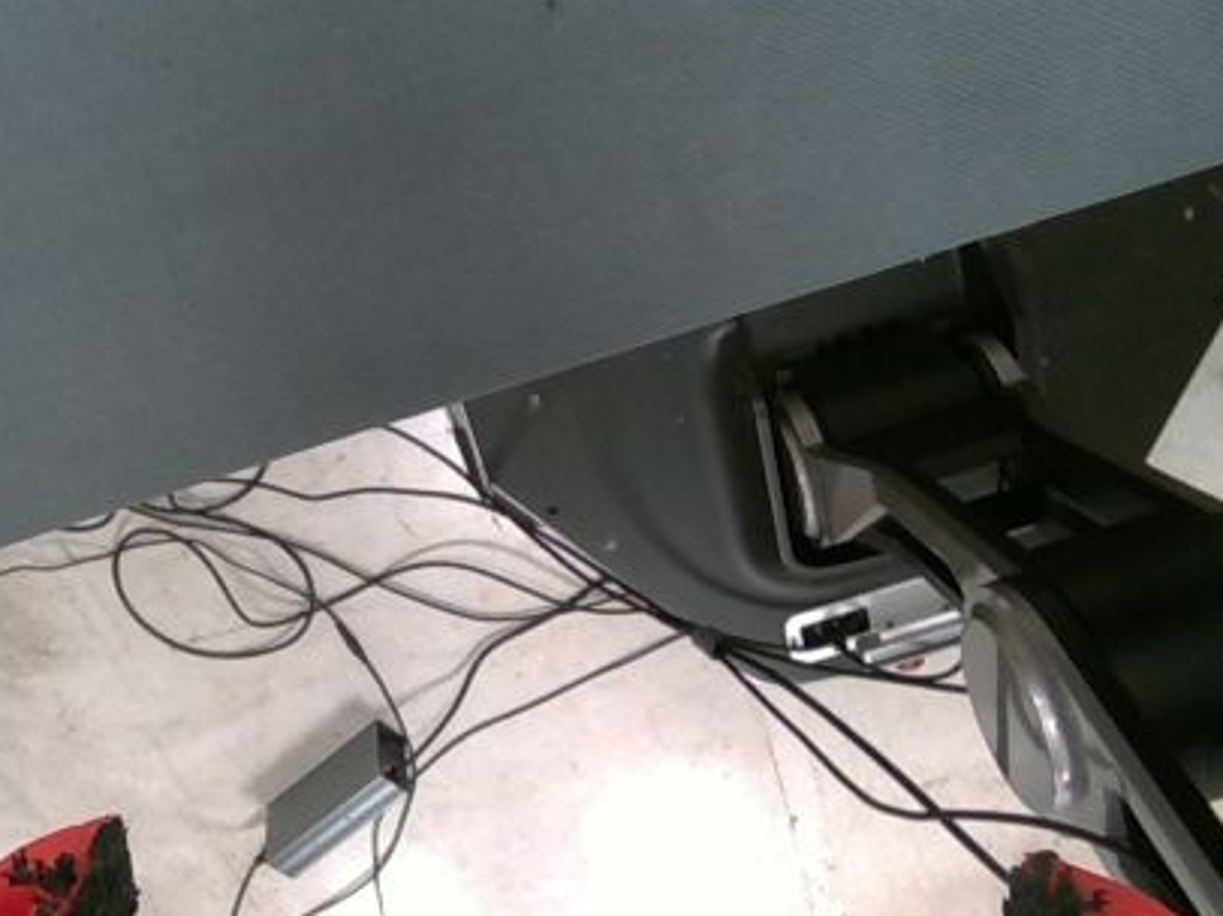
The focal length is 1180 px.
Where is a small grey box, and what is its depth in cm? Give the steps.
Location: (359, 781)
Opposite edges: (267, 850), (404, 747)
Size in the image = sqrt((404 - 267)**2 + (850 - 747)**2) = 171 px
Real size ~ 23.5 cm
Distance from the camera = focal length * real size / size in the image = 1180 * 23.5 / 171 = 162.2 cm
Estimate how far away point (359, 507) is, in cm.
137.2
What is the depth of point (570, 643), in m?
1.535
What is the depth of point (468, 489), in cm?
136.6
